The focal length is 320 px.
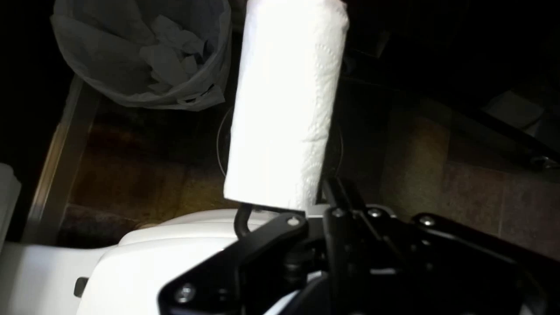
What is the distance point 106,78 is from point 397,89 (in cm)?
65.2

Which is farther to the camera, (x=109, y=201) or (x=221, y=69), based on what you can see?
(x=109, y=201)

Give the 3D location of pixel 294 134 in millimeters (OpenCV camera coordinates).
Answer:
(7, -13, 172)

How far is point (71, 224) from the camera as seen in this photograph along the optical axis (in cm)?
73.0

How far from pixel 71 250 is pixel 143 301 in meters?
0.125

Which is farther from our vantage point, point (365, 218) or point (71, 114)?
point (71, 114)

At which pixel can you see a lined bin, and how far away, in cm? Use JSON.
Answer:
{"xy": [144, 52], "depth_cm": 65.9}

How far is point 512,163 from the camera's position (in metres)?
0.798

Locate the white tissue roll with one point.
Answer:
(284,113)

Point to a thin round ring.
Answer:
(219, 145)

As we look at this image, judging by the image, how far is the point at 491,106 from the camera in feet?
2.209

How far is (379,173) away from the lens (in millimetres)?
780

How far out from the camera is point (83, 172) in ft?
2.454

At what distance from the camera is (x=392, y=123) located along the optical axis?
0.802 m

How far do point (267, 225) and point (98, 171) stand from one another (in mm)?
760

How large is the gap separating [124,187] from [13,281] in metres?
0.376

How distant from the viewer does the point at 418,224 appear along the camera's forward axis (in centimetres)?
11.6

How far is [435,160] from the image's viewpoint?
2.592 feet

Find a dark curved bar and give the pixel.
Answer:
(243, 221)

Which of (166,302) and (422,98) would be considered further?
(422,98)

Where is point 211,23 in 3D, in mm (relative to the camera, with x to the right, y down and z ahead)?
(-139, -266, 625)
